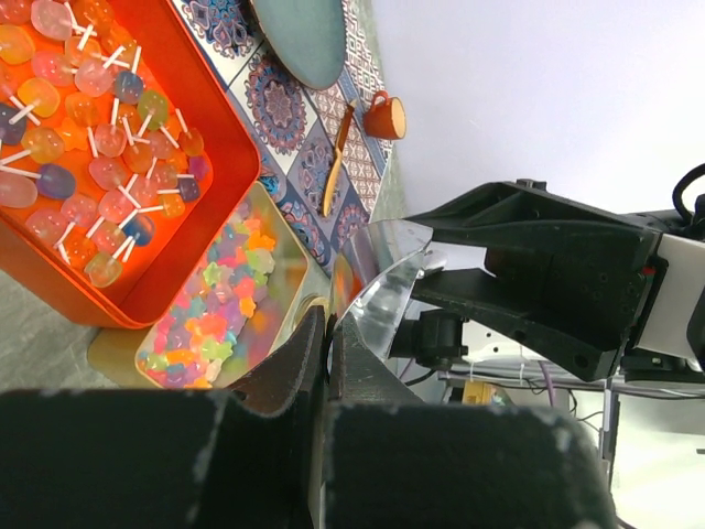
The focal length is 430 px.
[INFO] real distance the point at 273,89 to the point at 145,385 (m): 0.344
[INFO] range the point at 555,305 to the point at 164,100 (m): 0.315
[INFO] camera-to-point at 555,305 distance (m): 0.232
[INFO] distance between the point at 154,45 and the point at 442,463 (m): 0.368
